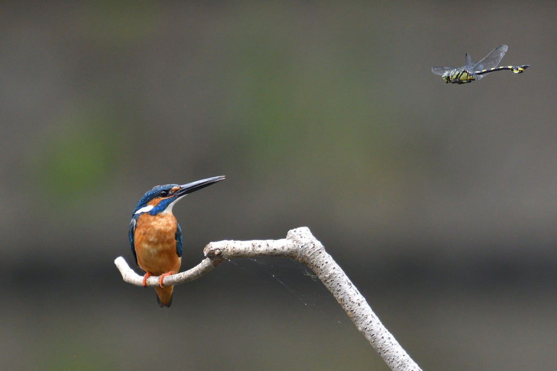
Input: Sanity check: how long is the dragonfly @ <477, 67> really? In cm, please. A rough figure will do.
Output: Around 8 cm
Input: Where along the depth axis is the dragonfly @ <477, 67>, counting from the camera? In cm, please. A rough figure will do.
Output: Around 58 cm
